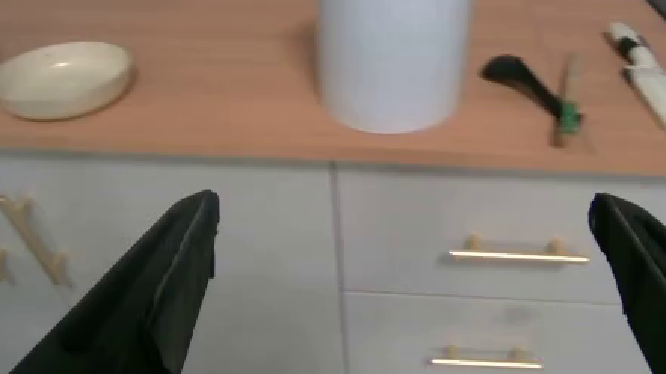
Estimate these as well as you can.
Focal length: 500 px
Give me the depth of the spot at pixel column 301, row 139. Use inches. The camera is 17.7 inches from the spot at pixel column 301, row 139.
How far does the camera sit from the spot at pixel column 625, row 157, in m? Estimated at 0.422 metres.
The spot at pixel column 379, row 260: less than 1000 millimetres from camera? Yes.
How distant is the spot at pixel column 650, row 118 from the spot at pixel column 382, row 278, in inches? About 12.8 inches apart.
